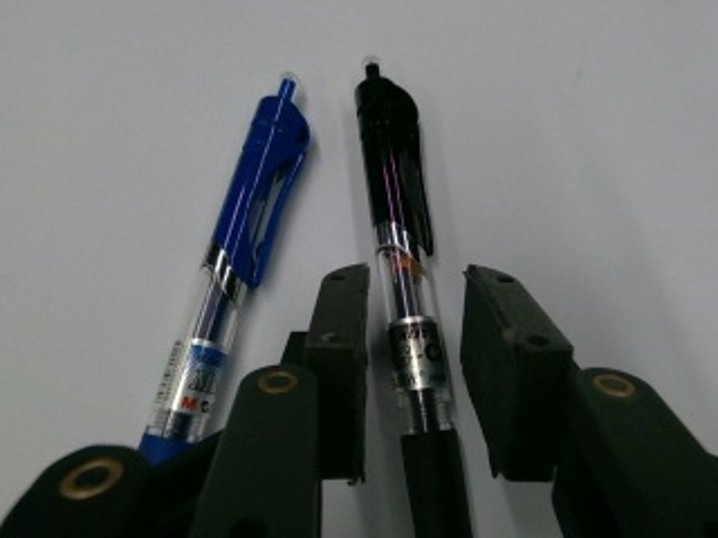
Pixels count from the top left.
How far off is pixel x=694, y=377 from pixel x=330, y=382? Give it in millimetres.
around 91 mm
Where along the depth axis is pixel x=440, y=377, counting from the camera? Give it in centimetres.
around 10.3 cm
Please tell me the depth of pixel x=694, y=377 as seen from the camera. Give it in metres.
around 0.110 m
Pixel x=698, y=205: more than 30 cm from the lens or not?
nope
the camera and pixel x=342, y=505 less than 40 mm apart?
nope
